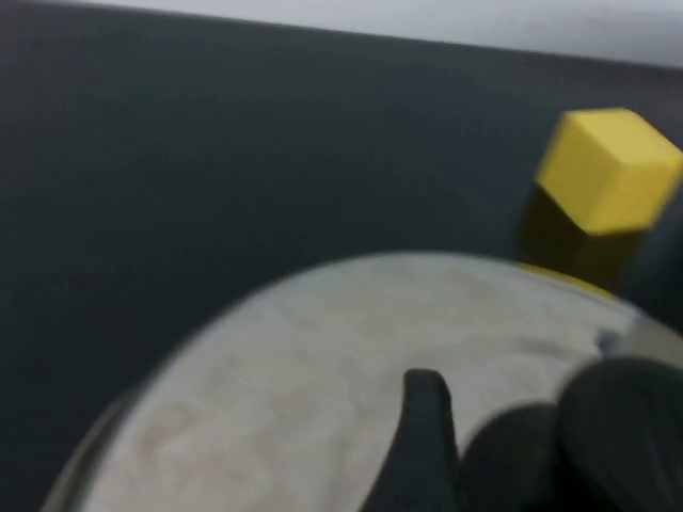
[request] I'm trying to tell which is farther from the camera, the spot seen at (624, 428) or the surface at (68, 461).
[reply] the surface at (68, 461)
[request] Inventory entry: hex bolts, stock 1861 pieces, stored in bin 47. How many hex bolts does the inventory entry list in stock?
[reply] The entry lists 1861 pieces in stock.
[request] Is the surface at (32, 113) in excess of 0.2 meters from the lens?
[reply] yes
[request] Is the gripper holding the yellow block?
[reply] No, the yellow block is sitting apart from the gripper.
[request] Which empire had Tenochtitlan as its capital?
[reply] The Aztec Empire
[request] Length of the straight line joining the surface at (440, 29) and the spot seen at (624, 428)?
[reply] roughly 0.355 meters
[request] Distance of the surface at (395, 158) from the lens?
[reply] roughly 0.302 meters
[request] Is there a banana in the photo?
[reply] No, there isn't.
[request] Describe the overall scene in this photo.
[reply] A large, pale round object with a mottled surface sits on a dark surface, with a yellow block behind it to the right. Black rounded shapes, likely parts of the gripper, show at the bottom right. The picture is rather blurry, and a pale strip runs along the top.
